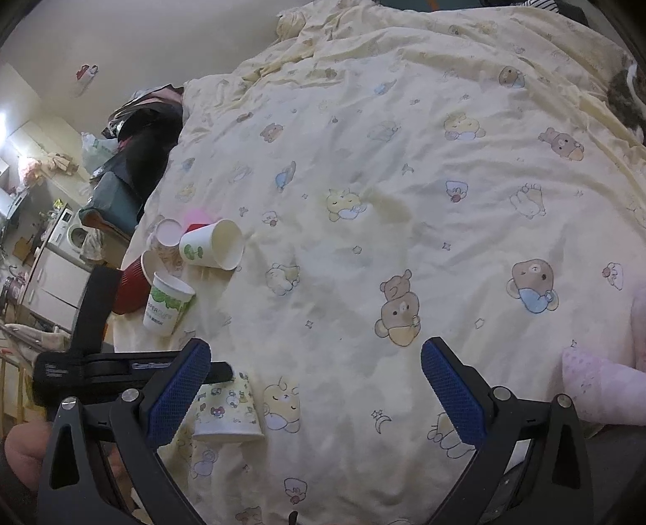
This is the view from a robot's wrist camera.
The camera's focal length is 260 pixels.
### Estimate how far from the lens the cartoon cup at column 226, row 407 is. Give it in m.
I'd say 0.194 m.

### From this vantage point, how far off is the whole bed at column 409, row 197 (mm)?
I'd say 276 mm.

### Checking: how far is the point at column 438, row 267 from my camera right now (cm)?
It's roughly 22.8 cm from the lens.

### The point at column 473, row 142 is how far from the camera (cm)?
Roughly 27.1 cm from the viewpoint.

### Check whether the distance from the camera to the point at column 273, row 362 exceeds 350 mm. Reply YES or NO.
NO

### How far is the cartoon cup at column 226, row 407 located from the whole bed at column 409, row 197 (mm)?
Approximately 288 mm.

